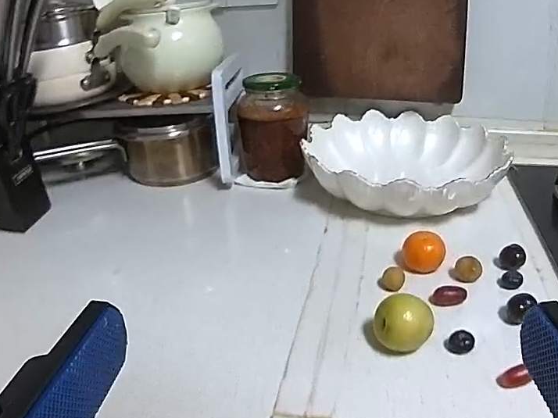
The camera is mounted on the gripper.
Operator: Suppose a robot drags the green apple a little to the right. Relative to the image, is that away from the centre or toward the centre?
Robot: Away from the centre
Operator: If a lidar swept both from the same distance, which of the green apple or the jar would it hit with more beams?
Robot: The jar
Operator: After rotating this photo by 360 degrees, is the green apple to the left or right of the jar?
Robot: Right
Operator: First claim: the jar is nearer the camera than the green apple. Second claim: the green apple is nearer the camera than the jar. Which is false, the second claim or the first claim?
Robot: The first claim
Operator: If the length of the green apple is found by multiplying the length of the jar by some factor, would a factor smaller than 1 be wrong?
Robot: No
